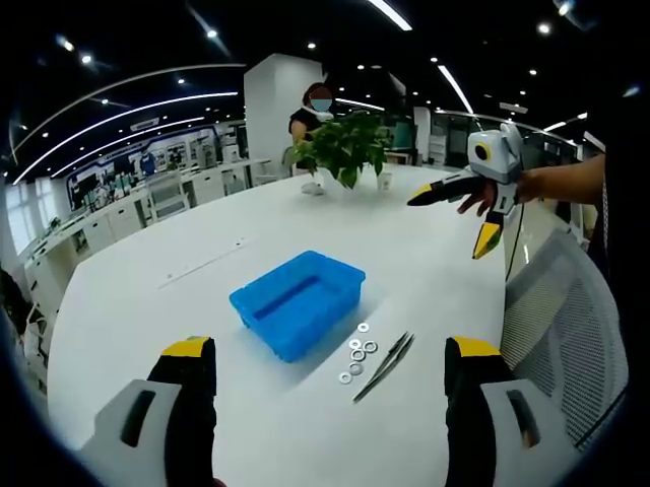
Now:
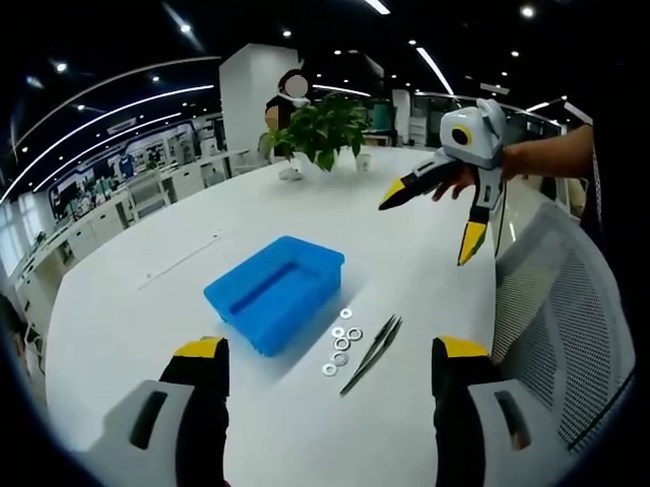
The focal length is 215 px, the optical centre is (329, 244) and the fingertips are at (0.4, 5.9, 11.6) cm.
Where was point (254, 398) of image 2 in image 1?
[270, 400]
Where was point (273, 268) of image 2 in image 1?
[296, 280]
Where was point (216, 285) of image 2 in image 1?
[242, 292]
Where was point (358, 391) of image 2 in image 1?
[371, 399]
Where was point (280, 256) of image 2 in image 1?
[304, 269]
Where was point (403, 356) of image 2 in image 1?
[415, 367]
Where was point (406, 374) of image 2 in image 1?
[416, 385]
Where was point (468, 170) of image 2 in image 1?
[490, 187]
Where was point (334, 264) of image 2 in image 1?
[355, 280]
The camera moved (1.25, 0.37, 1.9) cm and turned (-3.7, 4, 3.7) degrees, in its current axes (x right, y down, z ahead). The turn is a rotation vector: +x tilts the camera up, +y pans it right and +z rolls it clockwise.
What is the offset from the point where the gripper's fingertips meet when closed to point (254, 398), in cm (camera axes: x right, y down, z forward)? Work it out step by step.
Match in image 1: (270, 400)
Lens distortion: too large to triangulate
Depth by eye ≈ 17.2 cm
Right of the camera ≈ -7.9 cm
Down from the camera ≈ 16.2 cm
Offset = (right, down, depth) - fingertips = (-7.9, 16.2, 17.2) - (0.4, 5.9, 11.6) = (-8.3, 10.3, 5.6) cm
Between the fingers? no
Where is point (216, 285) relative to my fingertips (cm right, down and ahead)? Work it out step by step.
Match in image 1: (242, 292)
Lens distortion: too large to triangulate
Depth by eye ≈ 25.7 cm
Right of the camera ≈ -15.2 cm
Down from the camera ≈ 5.6 cm
Offset = (right, down, depth) - fingertips = (-15.2, 5.6, 25.7) - (0.4, 5.9, 11.6) = (-15.6, -0.3, 14.1) cm
Between the fingers? no
